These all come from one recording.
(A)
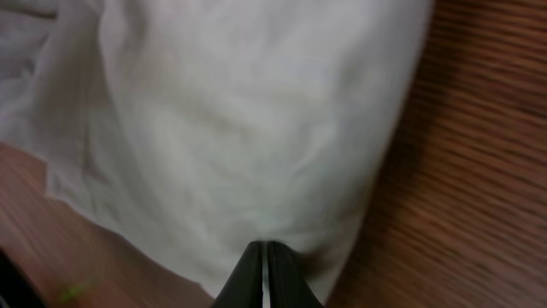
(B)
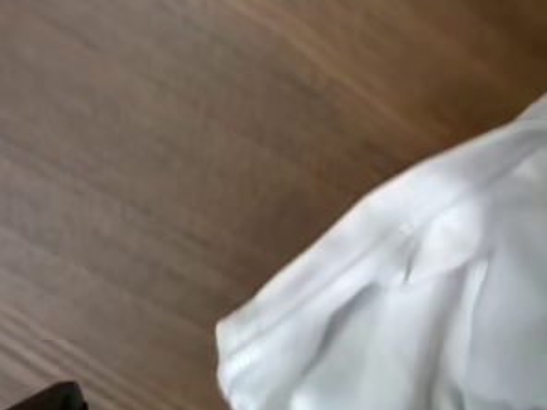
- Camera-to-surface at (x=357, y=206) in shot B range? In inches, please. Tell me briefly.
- Close to 7.6 inches.
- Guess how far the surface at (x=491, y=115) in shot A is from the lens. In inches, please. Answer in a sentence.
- It's 3.0 inches away.
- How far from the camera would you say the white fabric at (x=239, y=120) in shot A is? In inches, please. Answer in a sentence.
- The depth is 4.6 inches.
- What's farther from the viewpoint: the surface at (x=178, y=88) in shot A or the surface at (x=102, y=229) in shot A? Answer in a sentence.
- My answer is the surface at (x=102, y=229) in shot A.
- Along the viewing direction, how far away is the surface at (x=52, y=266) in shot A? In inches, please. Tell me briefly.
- Somewhere near 11.8 inches.
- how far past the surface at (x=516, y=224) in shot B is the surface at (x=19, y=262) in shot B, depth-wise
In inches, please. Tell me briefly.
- by 1.4 inches
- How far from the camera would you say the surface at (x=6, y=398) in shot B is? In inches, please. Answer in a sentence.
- It's about 9.1 inches away.
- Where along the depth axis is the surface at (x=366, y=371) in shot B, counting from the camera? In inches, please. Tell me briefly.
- Roughly 7.9 inches from the viewpoint.
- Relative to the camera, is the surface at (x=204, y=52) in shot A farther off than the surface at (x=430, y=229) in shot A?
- Yes
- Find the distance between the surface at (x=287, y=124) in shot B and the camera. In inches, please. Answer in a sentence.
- Its depth is about 7.7 inches.
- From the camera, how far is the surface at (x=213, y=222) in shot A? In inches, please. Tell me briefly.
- 5.5 inches, roughly.
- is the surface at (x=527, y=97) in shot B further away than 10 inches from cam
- No
